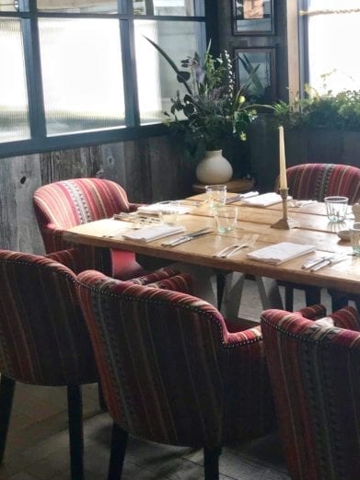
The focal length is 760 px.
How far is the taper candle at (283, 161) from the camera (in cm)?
317.4
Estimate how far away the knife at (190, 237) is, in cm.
306.7
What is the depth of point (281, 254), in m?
2.750
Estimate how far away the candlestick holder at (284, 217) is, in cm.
321.3
